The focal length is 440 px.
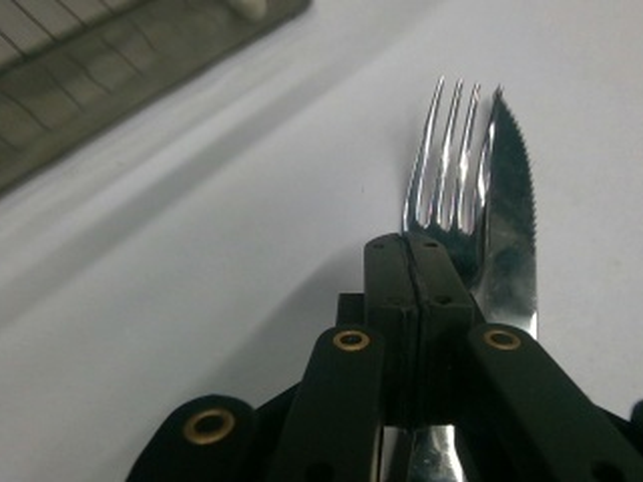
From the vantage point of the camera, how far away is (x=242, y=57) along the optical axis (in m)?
0.148

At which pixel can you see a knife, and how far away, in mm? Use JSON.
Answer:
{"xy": [509, 219], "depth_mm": 108}

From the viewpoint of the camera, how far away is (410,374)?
0.076 meters

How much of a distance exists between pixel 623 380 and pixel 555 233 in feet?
0.143

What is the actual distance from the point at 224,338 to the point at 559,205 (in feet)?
0.346

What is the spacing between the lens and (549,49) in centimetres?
15.6

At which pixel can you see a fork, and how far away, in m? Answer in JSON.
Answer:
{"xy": [447, 159], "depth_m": 0.125}

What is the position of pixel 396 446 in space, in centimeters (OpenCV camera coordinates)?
(1.5, 4.0, 8.3)

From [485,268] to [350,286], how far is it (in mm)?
35

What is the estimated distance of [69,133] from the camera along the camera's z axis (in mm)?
122

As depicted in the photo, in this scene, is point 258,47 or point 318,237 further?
point 258,47

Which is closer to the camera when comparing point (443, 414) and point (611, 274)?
point (443, 414)

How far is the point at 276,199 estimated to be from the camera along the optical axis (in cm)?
12.7

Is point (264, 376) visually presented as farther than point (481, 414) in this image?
Yes

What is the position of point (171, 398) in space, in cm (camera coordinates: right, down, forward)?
(-3.4, 3.7, 10.4)

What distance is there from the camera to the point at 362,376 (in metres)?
0.062

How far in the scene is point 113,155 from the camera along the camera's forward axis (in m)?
0.130

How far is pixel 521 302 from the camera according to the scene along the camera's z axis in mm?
96

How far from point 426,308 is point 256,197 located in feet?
0.223
